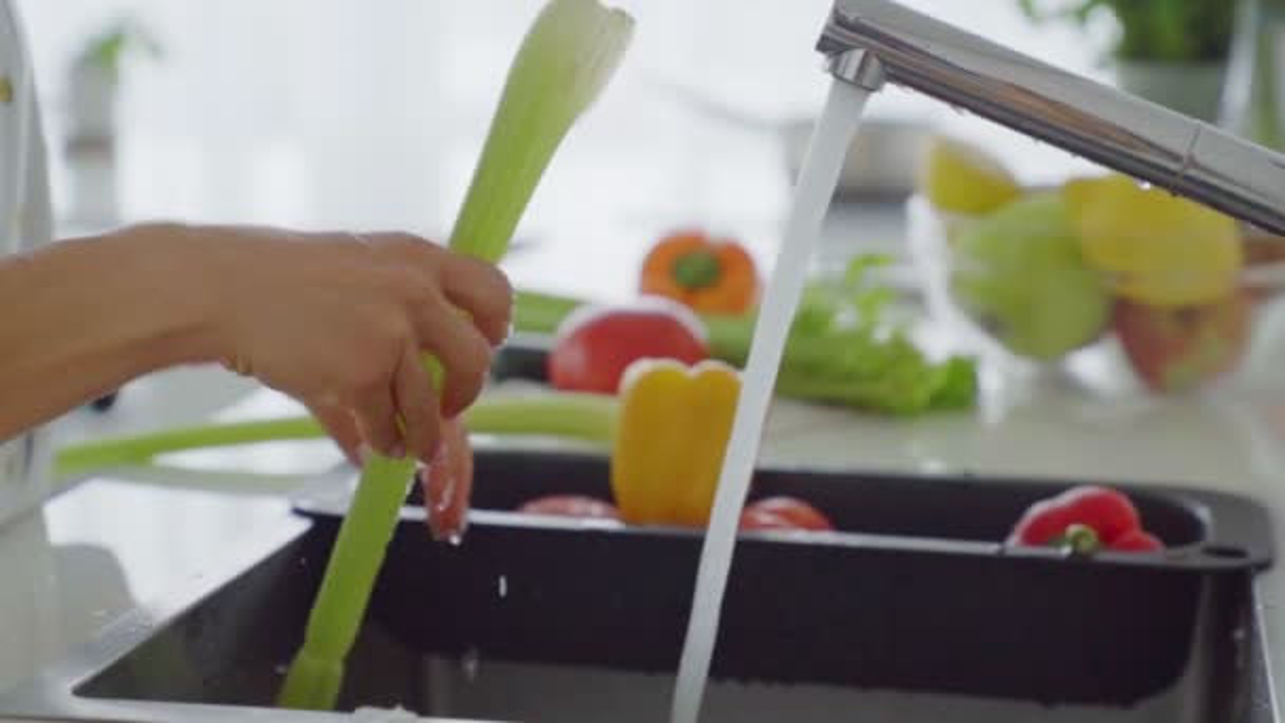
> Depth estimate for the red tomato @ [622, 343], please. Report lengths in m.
1.67
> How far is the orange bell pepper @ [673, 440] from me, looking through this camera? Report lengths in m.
1.42
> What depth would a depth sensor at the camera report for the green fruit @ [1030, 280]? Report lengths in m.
1.75
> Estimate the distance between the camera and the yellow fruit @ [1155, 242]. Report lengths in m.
1.70
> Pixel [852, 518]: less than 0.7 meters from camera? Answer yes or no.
no
